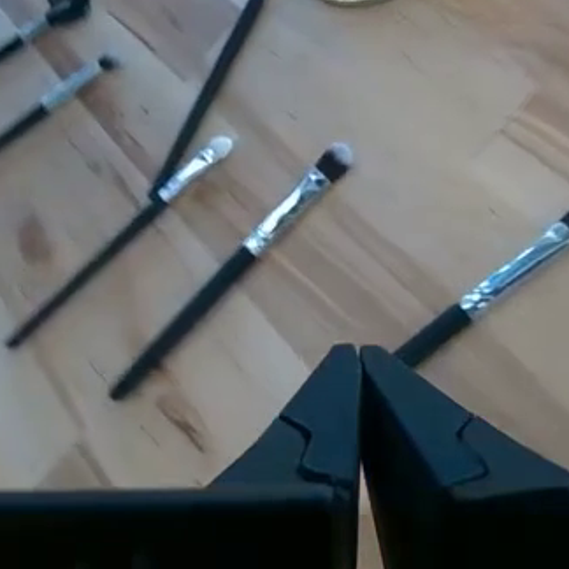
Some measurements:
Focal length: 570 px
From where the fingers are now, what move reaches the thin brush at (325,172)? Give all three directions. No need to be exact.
left 0 inches, then up 1 inch, then forward 5 inches

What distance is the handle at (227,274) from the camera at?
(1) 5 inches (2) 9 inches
(2) 9 inches

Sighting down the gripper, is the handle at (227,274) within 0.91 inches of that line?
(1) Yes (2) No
(2) No

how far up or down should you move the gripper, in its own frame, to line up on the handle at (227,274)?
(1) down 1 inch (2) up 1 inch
(1) down 1 inch

